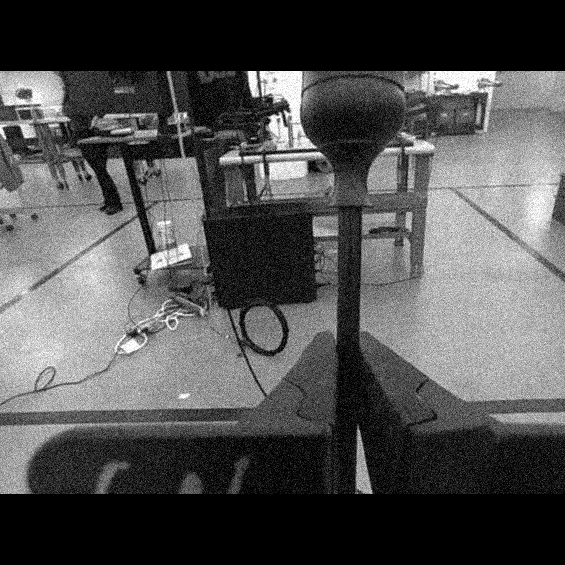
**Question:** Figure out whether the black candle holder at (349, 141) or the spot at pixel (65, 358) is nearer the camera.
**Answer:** black candle holder at (349, 141)

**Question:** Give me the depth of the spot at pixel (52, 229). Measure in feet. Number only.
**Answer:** 13.4

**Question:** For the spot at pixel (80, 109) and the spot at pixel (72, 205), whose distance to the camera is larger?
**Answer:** spot at pixel (72, 205)

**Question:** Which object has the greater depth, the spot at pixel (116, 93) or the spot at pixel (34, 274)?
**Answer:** spot at pixel (34, 274)

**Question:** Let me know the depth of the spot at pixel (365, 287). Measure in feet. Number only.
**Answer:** 7.9

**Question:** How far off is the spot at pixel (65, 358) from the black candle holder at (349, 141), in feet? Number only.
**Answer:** 7.6

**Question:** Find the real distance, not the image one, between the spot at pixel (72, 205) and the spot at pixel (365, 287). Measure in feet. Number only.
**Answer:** 13.3

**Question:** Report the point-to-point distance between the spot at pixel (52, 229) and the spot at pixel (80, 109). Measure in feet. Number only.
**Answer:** 7.2

